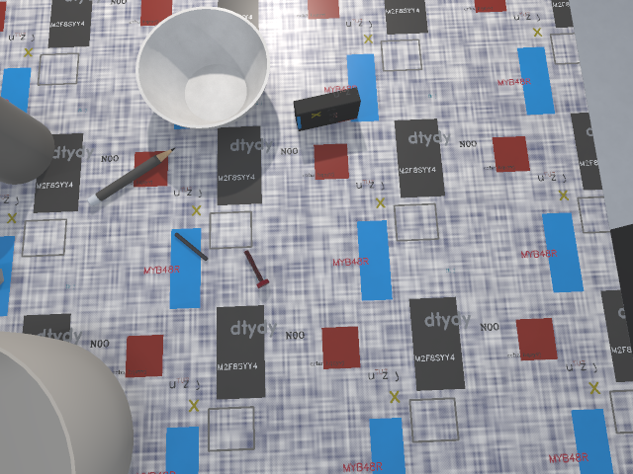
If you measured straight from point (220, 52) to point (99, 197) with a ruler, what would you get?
23 cm
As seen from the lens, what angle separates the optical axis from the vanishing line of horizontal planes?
80°
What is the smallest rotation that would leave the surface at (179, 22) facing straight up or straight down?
70°
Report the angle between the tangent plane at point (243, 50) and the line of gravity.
34°
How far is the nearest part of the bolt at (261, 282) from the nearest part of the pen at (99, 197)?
15 cm
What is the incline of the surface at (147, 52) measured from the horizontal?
70°
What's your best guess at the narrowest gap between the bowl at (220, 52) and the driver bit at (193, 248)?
12 cm
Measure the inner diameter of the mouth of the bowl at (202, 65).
14 cm
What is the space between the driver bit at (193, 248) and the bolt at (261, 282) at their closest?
4 cm
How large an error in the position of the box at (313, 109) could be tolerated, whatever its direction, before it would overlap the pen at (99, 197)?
15 cm
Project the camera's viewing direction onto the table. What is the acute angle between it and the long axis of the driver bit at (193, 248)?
50°
